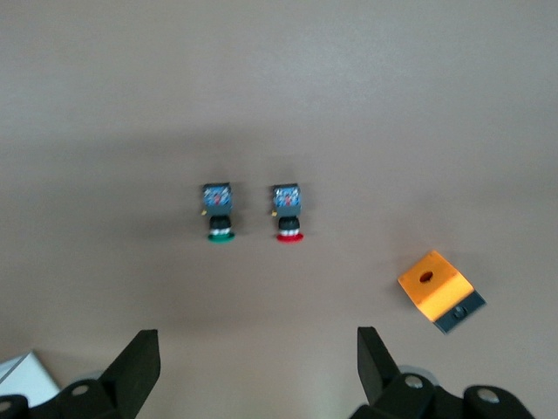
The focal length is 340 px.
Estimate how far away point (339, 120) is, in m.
0.443
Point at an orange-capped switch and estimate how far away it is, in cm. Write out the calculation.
Location: (437, 287)
Opposite edges: (419, 309), (461, 274)
Span in pixels = √((461 − 419)² + (309 − 274)²) = 55 px
True span ≈ 7.2 cm
Distance = focal length × true span / span in pixels = 340 × 7.2 / 55 = 44.5 cm
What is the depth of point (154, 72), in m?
0.418
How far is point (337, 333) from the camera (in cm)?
55.0
